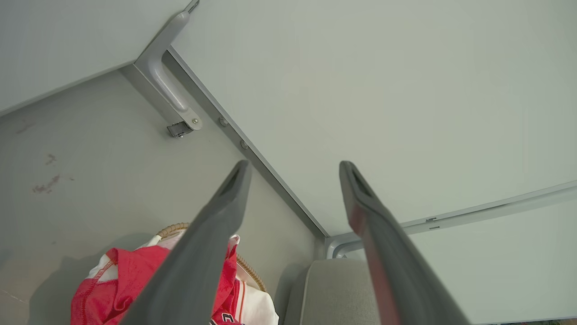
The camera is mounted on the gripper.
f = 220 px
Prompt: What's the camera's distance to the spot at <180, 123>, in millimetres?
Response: 560 millimetres

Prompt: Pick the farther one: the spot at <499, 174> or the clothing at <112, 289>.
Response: the spot at <499, 174>

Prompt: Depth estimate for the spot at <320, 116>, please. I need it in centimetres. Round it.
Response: 63 centimetres

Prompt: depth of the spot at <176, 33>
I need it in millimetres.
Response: 447 millimetres

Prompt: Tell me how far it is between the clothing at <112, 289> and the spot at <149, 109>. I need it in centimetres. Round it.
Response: 44 centimetres

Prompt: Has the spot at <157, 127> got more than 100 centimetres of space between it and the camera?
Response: no

